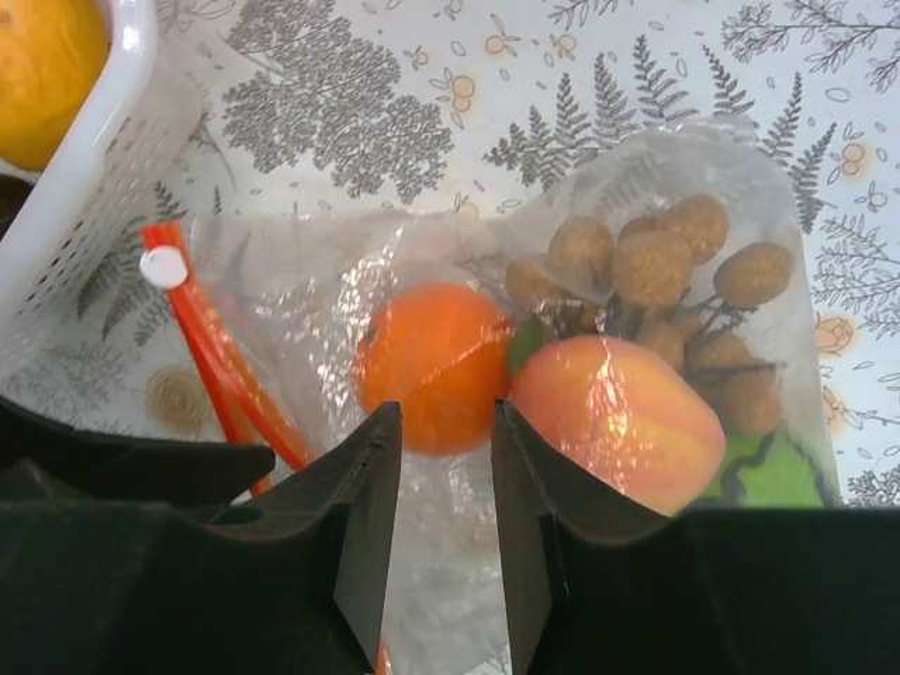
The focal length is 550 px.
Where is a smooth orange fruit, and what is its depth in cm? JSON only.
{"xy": [54, 45], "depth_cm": 23.4}
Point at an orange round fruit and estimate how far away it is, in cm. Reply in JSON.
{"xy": [432, 350], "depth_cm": 22.1}
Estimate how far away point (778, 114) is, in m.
0.249
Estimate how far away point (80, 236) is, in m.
0.246
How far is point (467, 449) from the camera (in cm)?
23.3
